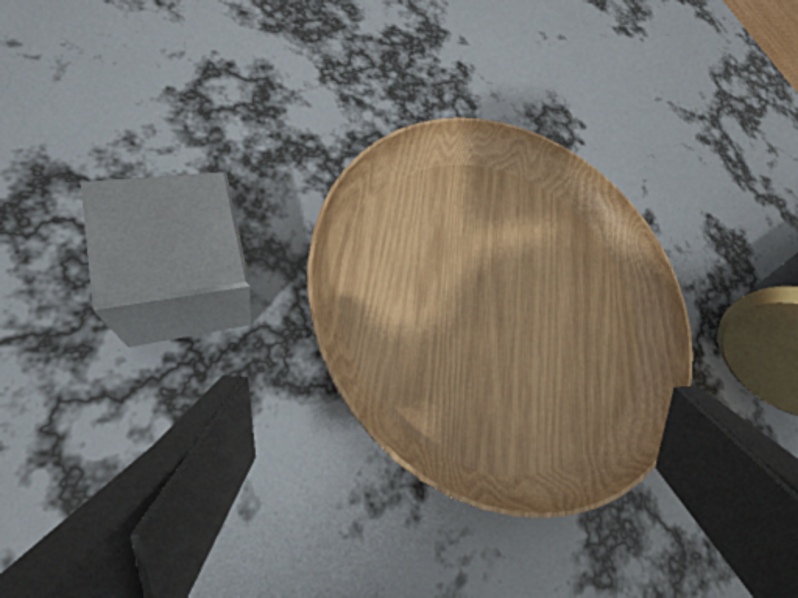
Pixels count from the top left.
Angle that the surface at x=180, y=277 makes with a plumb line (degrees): 90
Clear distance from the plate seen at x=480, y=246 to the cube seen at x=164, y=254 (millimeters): 16
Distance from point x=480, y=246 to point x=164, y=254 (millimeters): 105
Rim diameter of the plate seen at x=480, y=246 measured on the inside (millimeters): 134
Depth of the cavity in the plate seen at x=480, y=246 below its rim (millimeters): 13
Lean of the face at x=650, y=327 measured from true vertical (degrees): 52
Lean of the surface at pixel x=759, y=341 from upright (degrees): 0
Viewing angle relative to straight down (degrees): 27
